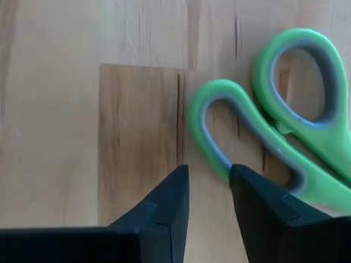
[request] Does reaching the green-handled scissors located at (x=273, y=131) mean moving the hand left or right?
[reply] right
